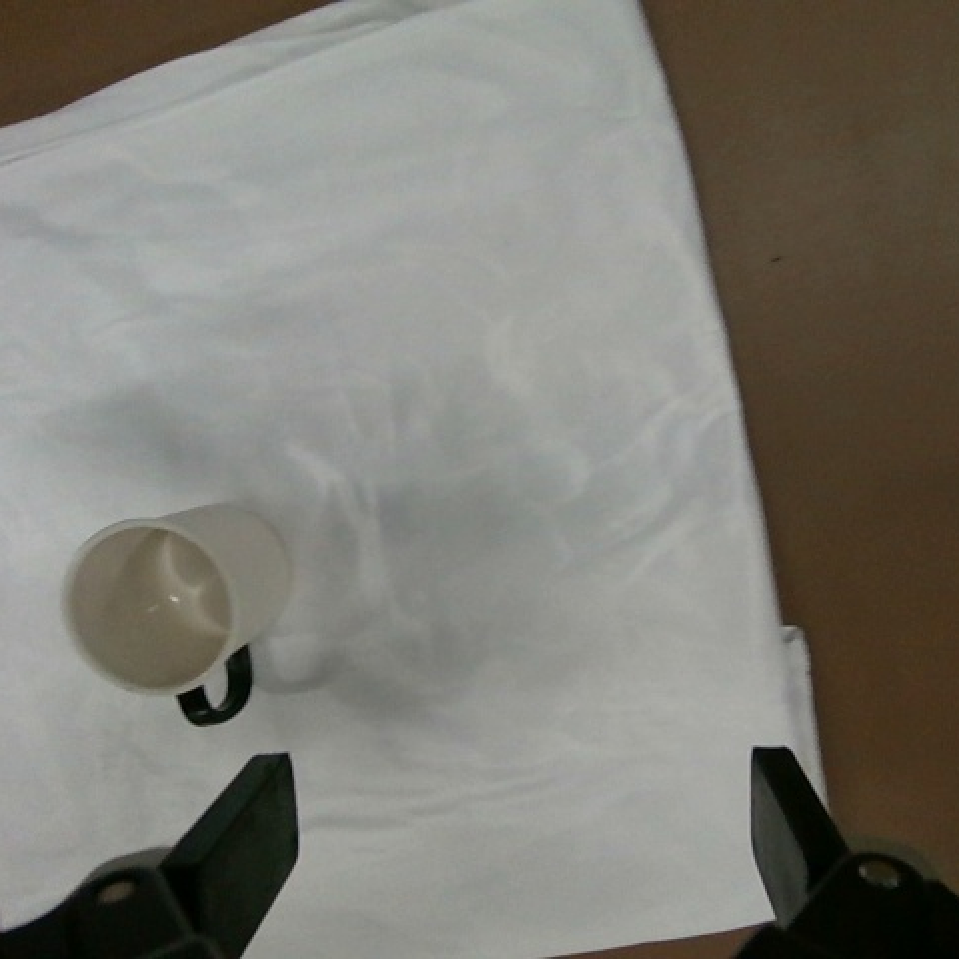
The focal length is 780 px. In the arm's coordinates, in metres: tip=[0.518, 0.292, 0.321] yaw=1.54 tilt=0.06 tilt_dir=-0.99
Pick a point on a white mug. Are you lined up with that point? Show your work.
White mug: at (168, 598)
Where the gripper would land: (580, 504)
Gap right in the image ≈ -0.244 m
Gap up in the image ≈ -0.050 m
Image right, in the arm's axes = (cos(yaw), sin(yaw)) = (cos(1.54), sin(1.54)) = (0.031, 1.000)
Image up, in the arm's axes = (-sin(yaw), cos(yaw)) = (-1.000, 0.031)
Move = gap right × image right + gap up × image up = -0.244 × (0.031, 1.000) + (-0.050) × (-1.000, 0.031) = (0.042, -0.246) m
Goal = tip + move = (0.518, 0.292) + (0.042, -0.246) = (0.560, 0.046) m
Length of the move = √(0.042² + (-0.246)²) = 0.250 m
Lined up (within 0.02 m)? 0.250 ≥ 0.02, so no
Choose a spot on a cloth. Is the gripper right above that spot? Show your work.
Cloth: at (356, 274)
Where the gripper would land: (580, 504)
Gap right in the image ≈ -0.128 m
Gap up in the image ≈ 0.137 m
Image right, in the arm's axes = (cos(yaw), sin(yaw)) = (cos(1.54), sin(1.54)) = (0.031, 1.000)
Image up, in the arm's axes = (-sin(yaw), cos(yaw)) = (-1.000, 0.031)
Move = gap right × image right + gap up × image up = -0.128 × (0.031, 1.000) + 0.137 × (-1.000, 0.031) = (-0.141, -0.124) m
Goal = tip + move = (0.518, 0.292) + (-0.141, -0.124) = (0.377, 0.168) m
Length of the move = √((-0.141)² + (-0.124)²) = 0.188 m
Lined up (within 0.02 m)? 0.188 ≥ 0.02, so no
